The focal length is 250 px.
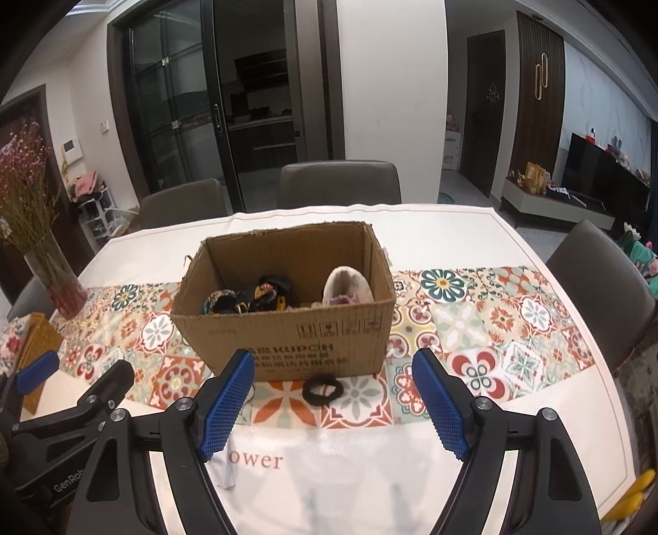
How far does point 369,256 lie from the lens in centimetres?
33.2

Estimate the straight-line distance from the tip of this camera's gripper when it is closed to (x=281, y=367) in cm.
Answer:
19.2

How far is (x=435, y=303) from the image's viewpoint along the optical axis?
16.61 inches

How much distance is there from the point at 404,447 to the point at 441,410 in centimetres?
23.3

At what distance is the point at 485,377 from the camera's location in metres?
0.31

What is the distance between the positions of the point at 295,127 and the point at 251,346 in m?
1.64

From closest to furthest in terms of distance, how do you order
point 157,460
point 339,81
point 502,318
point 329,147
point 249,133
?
point 157,460
point 502,318
point 339,81
point 329,147
point 249,133

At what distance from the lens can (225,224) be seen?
692 millimetres

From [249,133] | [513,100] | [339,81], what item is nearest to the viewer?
[339,81]

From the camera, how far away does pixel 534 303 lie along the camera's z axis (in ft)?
1.30

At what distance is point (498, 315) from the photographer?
38.7 centimetres

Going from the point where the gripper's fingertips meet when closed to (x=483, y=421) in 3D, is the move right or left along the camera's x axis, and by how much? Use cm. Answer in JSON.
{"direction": "right", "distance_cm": 4.8}

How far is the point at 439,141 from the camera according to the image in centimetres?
124.1

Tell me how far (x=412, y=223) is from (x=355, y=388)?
464mm

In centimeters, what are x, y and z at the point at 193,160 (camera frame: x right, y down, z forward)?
(-97.9, -86.6, 143.4)

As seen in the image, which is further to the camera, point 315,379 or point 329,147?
point 329,147

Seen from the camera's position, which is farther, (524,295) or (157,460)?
(524,295)

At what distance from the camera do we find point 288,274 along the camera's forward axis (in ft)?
1.26

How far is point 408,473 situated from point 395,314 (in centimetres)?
25.1

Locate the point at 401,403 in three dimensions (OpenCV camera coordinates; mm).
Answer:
(90, 156, 298)

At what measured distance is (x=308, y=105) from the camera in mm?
1303

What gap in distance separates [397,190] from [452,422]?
74.1cm

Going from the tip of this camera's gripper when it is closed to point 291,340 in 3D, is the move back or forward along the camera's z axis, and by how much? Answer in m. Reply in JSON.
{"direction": "forward", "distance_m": 0.127}

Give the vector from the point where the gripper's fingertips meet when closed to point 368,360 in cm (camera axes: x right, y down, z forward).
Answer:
(4.3, 5.8, 17.1)

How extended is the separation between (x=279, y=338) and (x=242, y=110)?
12.912 ft

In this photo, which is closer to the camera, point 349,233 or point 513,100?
point 349,233

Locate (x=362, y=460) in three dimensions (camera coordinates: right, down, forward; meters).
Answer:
(0.035, 0.210, 0.247)
